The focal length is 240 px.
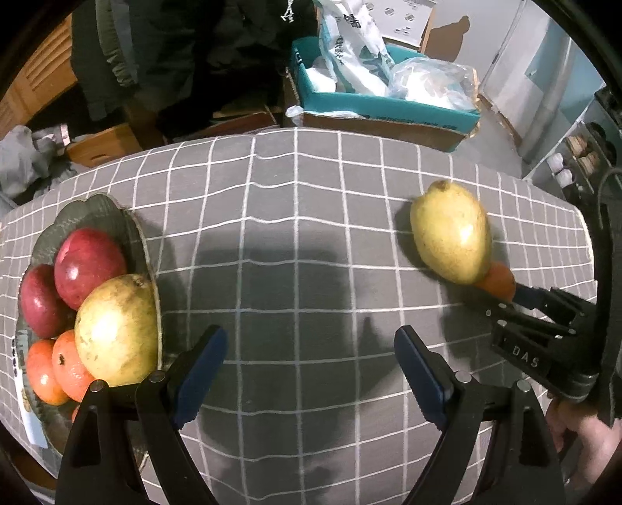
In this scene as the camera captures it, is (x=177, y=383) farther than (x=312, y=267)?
No

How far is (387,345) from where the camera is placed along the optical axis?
0.157m

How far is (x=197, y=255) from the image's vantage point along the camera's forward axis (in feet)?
0.534

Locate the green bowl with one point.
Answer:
(97, 209)

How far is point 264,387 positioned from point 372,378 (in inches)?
2.85

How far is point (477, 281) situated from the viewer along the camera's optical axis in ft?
0.500

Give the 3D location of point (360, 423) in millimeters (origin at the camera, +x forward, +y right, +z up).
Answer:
(133, 34, -110)

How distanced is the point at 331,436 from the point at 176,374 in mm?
111

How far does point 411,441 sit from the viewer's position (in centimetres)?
13.2

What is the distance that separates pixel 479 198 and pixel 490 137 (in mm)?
1213

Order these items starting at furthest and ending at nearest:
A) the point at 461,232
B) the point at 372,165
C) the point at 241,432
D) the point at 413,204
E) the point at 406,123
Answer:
the point at 406,123
the point at 372,165
the point at 413,204
the point at 461,232
the point at 241,432

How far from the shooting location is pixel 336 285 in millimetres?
161

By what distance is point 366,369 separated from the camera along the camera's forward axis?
14.7 centimetres

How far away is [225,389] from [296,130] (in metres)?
0.216

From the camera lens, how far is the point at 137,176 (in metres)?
0.181

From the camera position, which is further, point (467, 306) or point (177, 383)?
point (467, 306)

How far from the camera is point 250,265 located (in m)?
0.154

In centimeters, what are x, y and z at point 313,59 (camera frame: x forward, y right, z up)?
(36.4, 0.8, 42.5)
